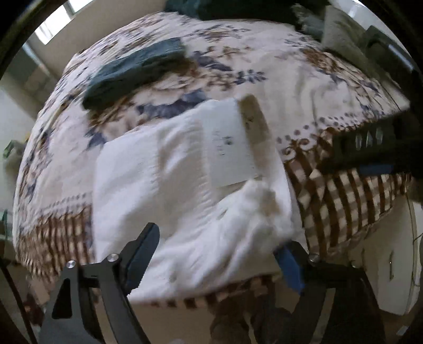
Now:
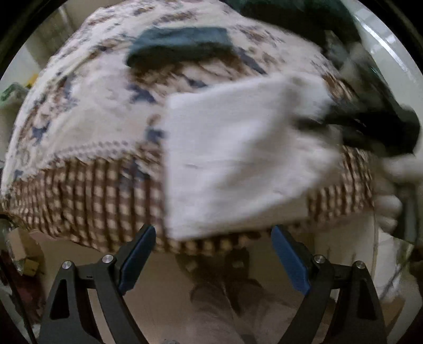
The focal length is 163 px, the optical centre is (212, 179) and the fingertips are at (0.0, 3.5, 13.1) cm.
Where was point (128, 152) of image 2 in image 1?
[87, 204]
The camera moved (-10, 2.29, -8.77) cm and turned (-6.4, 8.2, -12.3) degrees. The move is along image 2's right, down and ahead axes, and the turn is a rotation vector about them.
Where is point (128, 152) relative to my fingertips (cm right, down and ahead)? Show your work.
In image 1: (87, 204)
Lens distortion: too large to triangulate
Estimated depth ≈ 28.5 cm
Right of the camera ≈ -16.4 cm
Down from the camera ≈ -5.3 cm
From the fingertips = (right, down, depth) - fingertips = (-16.4, -5.3, 28.5) - (0.0, 3.5, 13.1) = (-16.4, -8.8, 15.4) cm
Between the fingers? no
